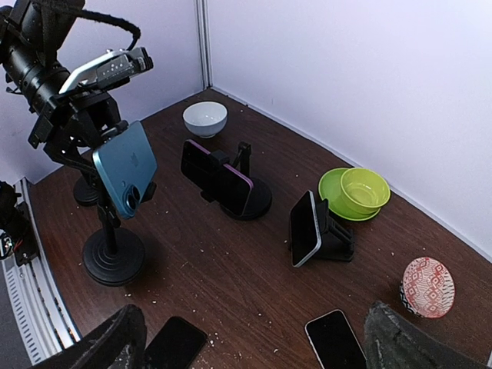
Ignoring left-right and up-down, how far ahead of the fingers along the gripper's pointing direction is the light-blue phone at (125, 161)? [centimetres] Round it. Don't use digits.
Seventeen centimetres.
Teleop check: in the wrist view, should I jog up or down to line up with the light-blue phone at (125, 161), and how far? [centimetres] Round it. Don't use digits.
Up: one centimetre.
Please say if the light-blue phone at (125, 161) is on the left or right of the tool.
Left.
